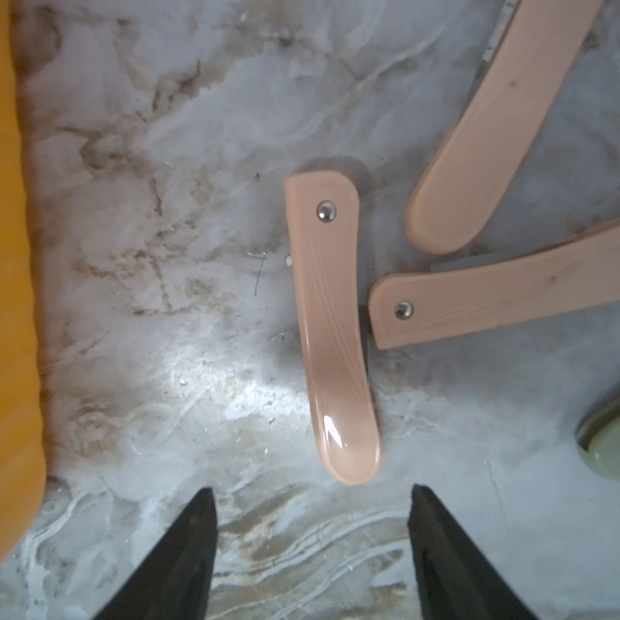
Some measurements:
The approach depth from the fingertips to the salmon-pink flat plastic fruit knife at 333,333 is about 1.3 in.
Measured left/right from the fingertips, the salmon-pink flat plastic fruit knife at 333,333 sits 0.2 in to the right.
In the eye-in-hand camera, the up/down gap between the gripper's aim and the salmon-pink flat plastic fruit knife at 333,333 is 1.2 in up.
